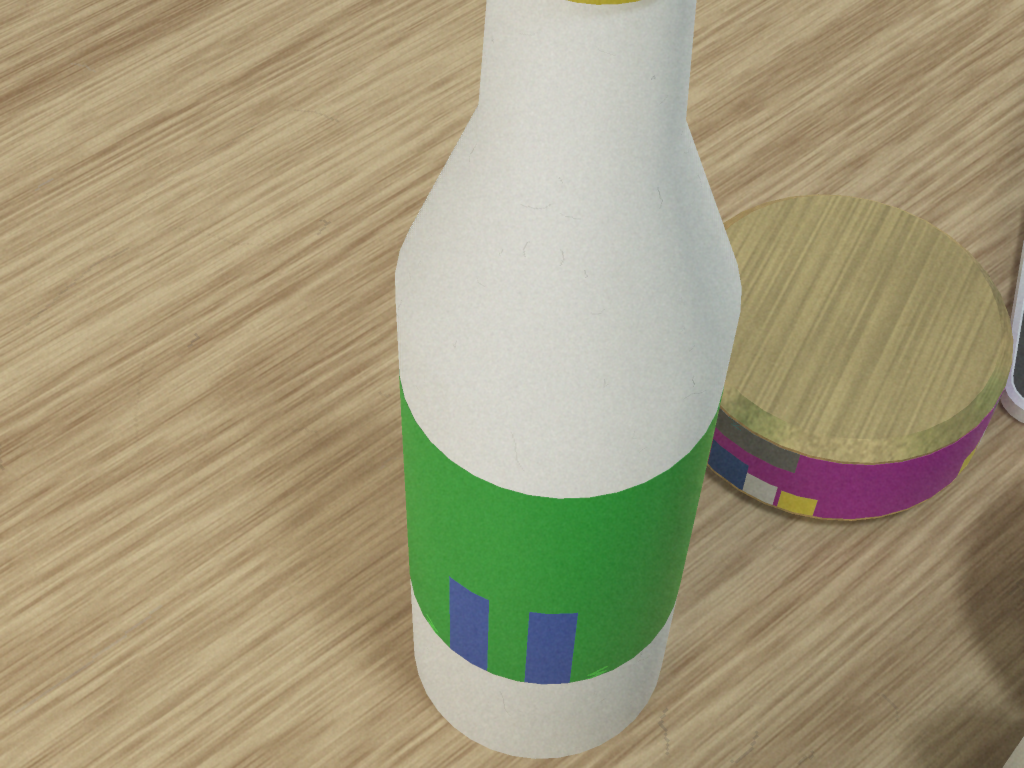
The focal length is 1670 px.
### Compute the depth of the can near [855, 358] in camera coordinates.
408 millimeters.

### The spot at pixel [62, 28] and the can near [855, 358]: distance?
Roughly 271 millimeters in a straight line.

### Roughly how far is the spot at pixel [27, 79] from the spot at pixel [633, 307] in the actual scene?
307 millimeters or so.

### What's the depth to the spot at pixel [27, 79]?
That's 505 millimeters.

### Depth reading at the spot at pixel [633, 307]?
The depth is 260 millimeters.

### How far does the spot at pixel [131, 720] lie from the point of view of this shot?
It's 386 millimeters away.

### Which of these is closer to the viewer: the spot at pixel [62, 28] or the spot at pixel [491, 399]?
The spot at pixel [491, 399] is closer to the camera.

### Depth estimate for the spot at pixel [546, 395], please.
Estimated at 268 millimeters.

